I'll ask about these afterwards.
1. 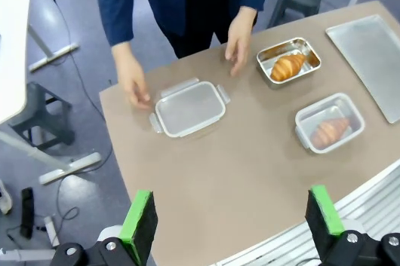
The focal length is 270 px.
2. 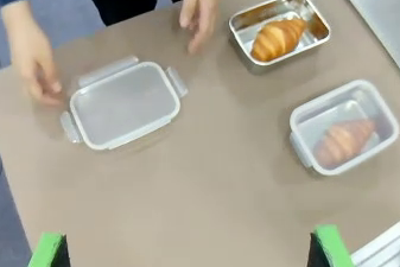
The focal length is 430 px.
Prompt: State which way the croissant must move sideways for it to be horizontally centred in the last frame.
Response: left

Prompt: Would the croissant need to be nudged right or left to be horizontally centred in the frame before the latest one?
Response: left

